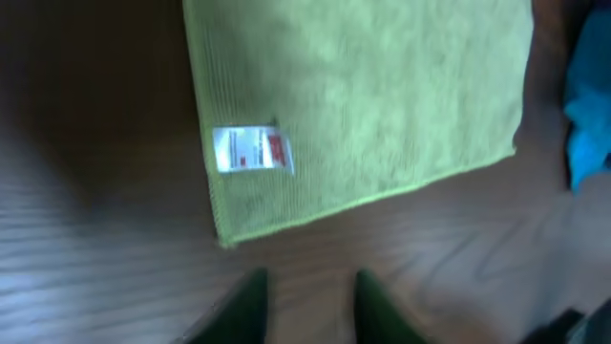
**Question:** I need the 3D location of the white tag in the camera's coordinate frame (x right, y down, z forward). What is it in mm?
**Answer:** (-28, -12, 154)

